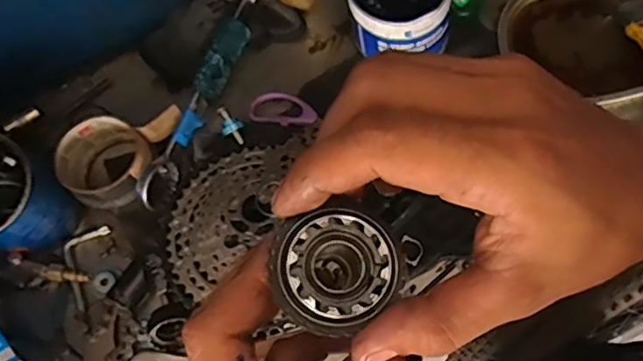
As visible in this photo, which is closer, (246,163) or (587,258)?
(587,258)

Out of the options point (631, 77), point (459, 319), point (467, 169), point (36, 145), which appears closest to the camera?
point (467, 169)

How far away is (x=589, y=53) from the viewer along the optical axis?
2.035 feet

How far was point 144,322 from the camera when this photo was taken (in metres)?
0.61

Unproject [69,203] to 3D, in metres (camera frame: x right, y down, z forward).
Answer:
(-0.241, 0.027, 0.656)

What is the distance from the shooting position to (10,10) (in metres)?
0.61

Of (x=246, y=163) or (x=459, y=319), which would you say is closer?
(x=459, y=319)

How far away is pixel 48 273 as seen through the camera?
622 millimetres

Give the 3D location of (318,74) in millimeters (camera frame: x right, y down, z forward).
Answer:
(4, -114, 679)

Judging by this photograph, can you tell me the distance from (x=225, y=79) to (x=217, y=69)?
0.048ft

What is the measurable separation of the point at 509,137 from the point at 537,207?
0.080 ft

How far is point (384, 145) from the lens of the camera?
186 millimetres

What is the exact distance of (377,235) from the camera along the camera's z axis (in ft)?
0.72

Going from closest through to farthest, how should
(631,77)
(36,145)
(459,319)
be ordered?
1. (459,319)
2. (631,77)
3. (36,145)

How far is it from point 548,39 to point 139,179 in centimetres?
44.7

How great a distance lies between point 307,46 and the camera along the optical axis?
0.69 m

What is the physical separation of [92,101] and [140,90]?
0.05m

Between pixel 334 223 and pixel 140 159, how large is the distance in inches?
17.22

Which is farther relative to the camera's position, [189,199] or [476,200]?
[189,199]

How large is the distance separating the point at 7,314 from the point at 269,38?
38.5 centimetres

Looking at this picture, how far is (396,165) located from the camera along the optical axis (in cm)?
18.6

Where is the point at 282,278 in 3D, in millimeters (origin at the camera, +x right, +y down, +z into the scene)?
(-12, 34, 211)

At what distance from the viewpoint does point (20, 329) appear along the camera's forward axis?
2.104 feet
